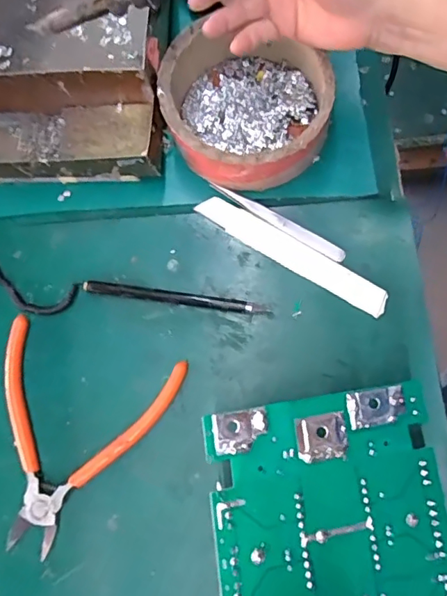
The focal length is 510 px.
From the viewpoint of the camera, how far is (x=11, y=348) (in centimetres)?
38.9

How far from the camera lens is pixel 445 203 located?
1.100m

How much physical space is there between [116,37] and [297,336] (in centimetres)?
27.9

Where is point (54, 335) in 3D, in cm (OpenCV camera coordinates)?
(-11.9, 2.5, 39.4)

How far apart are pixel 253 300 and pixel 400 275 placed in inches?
4.38

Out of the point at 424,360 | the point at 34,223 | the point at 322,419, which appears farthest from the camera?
the point at 34,223

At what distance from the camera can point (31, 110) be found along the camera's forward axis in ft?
1.290

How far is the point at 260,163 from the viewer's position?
0.344 meters

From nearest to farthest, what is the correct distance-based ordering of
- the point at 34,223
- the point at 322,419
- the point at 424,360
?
the point at 322,419
the point at 424,360
the point at 34,223

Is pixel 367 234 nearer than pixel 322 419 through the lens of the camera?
No

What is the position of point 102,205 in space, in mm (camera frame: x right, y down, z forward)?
(-90, -72, 400)

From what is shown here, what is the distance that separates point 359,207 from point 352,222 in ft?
0.042

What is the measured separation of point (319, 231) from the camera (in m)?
0.383

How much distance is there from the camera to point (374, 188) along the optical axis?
38.0 centimetres

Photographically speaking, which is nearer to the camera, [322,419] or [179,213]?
[322,419]

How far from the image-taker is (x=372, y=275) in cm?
37.4

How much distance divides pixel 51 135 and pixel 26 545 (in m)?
0.286

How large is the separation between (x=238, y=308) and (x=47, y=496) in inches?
6.89

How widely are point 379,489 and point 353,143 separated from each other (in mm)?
251

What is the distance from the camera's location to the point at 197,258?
393 mm

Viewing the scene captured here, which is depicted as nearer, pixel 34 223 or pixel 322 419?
pixel 322 419

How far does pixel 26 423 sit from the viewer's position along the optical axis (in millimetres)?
383

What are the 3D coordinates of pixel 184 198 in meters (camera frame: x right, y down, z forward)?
(-0.028, -0.077, 0.395)
